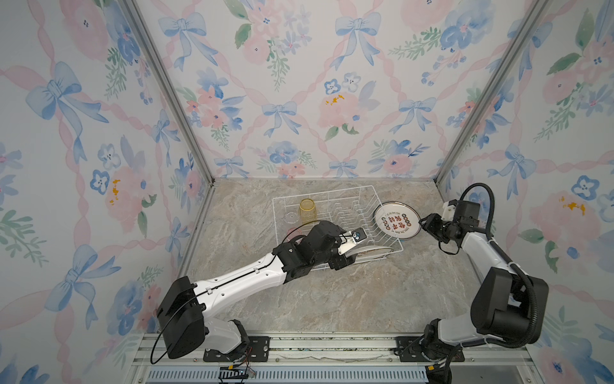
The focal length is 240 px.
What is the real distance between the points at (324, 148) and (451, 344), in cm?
86.0
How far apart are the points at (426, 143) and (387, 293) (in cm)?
69.3
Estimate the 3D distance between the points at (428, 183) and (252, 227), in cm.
90.1
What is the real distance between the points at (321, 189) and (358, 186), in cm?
18.7
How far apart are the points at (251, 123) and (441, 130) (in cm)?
82.7
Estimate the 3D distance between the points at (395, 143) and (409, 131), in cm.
7.9
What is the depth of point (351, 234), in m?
0.62
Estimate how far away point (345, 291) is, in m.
0.88
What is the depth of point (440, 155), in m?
1.15
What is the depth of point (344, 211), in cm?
110.1
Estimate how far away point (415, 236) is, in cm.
98.9
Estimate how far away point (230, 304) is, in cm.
46.2
